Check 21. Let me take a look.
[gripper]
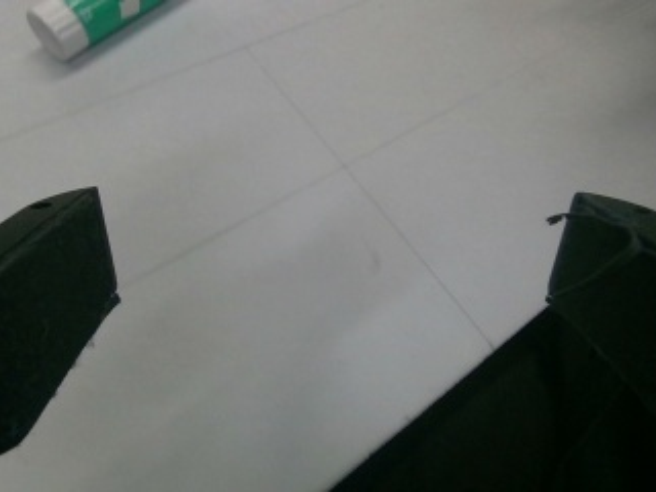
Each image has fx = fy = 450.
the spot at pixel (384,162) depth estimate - 9.0 inches
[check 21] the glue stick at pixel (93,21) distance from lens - 8.3 inches
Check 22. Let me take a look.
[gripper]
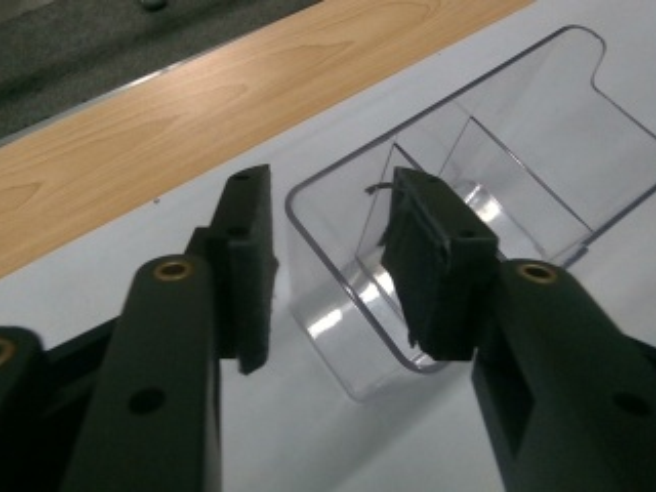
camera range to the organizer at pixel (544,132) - 10.6 inches
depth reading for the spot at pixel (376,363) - 8.2 inches
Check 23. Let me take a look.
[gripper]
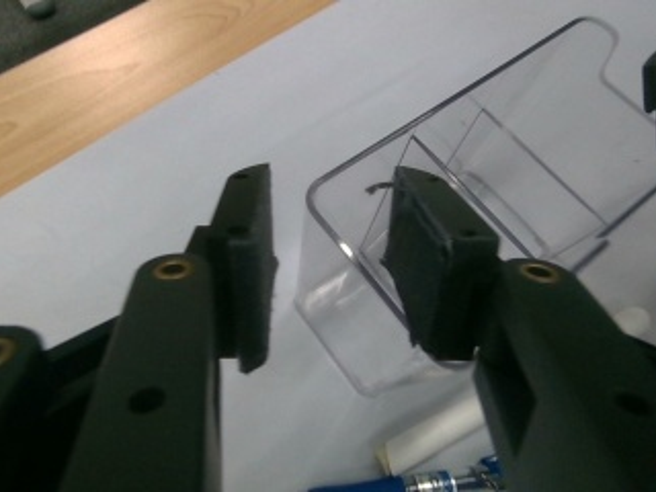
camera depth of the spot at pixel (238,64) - 10.5 inches
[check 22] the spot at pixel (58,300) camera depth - 8.2 inches
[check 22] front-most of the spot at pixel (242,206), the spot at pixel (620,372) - The spot at pixel (620,372)
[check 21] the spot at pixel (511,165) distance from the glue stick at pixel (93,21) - 8.9 inches
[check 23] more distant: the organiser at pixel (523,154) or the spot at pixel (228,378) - The organiser at pixel (523,154)
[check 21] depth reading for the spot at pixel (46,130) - 7.9 inches
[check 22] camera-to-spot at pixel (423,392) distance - 8.0 inches
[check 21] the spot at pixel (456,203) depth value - 8.8 inches
